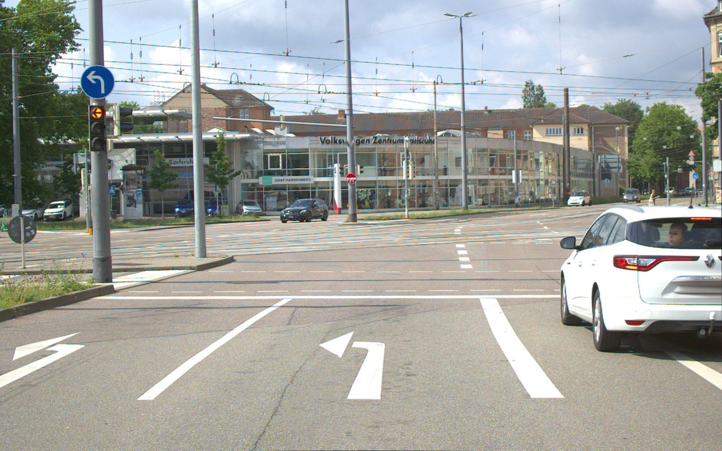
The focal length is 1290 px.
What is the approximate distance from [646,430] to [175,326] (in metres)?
7.83

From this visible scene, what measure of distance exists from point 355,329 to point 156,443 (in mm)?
7097

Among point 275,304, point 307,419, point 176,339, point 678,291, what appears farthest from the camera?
point 275,304

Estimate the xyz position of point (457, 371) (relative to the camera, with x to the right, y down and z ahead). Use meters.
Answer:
(0.87, 1.32, 11.40)

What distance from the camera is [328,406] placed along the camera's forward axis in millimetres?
9438

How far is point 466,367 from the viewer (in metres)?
11.6

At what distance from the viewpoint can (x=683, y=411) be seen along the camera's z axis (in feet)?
30.4

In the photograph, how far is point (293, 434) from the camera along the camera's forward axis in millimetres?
8353

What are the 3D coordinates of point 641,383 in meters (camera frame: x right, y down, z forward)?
(2.33, 1.33, 10.59)

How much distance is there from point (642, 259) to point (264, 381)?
3.76 m

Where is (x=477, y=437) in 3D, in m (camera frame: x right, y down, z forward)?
(0.75, 1.37, 8.20)

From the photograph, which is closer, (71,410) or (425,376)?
(71,410)

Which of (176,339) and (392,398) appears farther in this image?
(176,339)

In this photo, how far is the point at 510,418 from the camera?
9.02 m

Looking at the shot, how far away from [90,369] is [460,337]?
4502 mm

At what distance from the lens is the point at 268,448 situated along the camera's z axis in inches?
308

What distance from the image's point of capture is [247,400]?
9.71m

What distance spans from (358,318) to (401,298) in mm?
3348

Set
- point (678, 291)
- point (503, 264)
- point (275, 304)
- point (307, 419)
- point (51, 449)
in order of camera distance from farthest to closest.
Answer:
point (503, 264), point (275, 304), point (678, 291), point (307, 419), point (51, 449)

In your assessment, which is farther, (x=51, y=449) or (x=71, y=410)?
(x=71, y=410)

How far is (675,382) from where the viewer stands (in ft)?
35.0

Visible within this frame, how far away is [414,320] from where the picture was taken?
626 inches

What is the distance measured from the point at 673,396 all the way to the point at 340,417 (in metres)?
2.85
